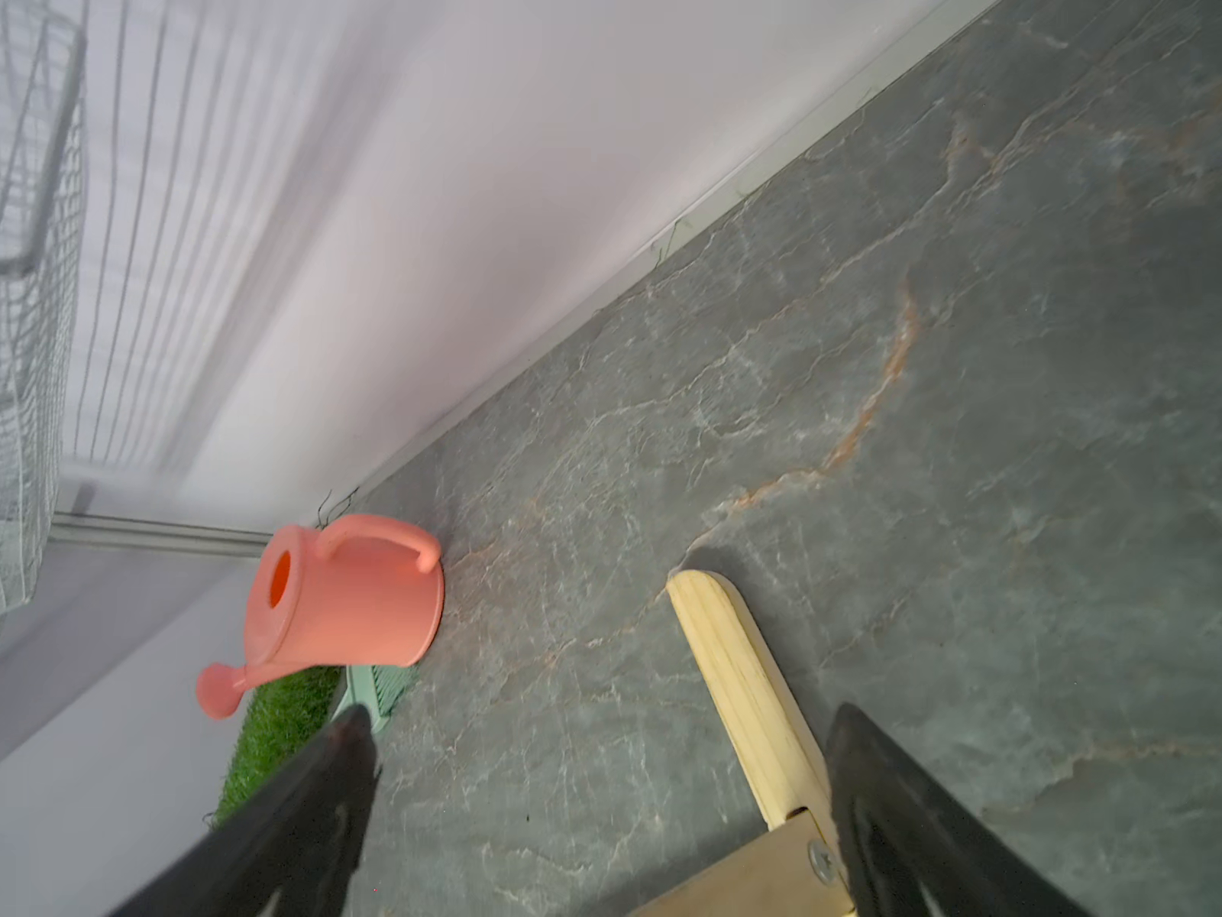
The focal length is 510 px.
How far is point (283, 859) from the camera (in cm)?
7.3
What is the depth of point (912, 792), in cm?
7.6
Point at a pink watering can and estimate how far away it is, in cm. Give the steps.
Location: (344, 603)
Endpoints: (290, 525), (330, 664)
Apparent span = sqrt((330 - 290)^2 + (664 - 525)^2) = 145 px
Physical span: about 10.2 cm
Depth = focal length * physical span / apparent span = 510 * 10.2 / 145 = 35.9 cm
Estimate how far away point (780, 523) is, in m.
0.23
